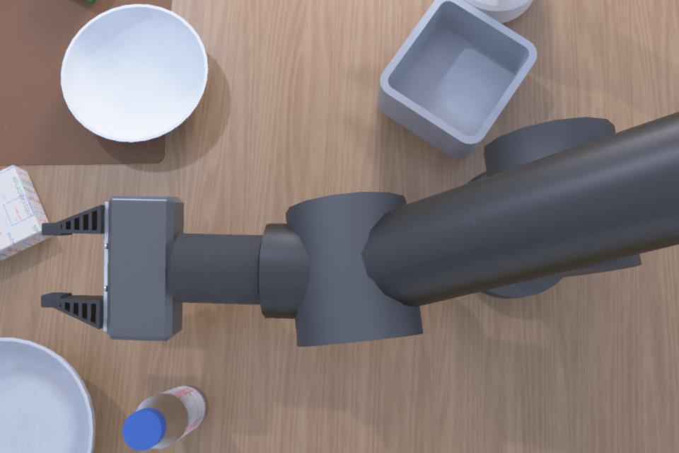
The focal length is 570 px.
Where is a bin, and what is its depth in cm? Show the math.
Pixel: (454, 76)
Edges: (414, 132), (492, 18)
Size in the image = sqrt((492 - 414)^2 + (132 - 18)^2) = 138 px
Actual size: about 13.9 cm
Depth = focal length * actual size / size in the image = 570 * 13.9 / 138 = 57.4 cm
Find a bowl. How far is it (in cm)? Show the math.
Pixel: (134, 73)
Edges: (61, 72), (206, 72)
Size in the image = 206 - 61 = 145 px
Actual size: about 15.0 cm
Depth = focal length * actual size / size in the image = 570 * 15.0 / 145 = 59.0 cm
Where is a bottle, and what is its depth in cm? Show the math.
Pixel: (165, 417)
Edges: (151, 397), (179, 439)
Size in the image = sqrt((179 - 151)^2 + (439 - 397)^2) = 50 px
Actual size: about 4.2 cm
Depth = focal length * actual size / size in the image = 570 * 4.2 / 50 = 47.9 cm
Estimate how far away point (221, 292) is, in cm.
44.5
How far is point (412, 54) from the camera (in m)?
0.619
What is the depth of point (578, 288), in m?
0.589
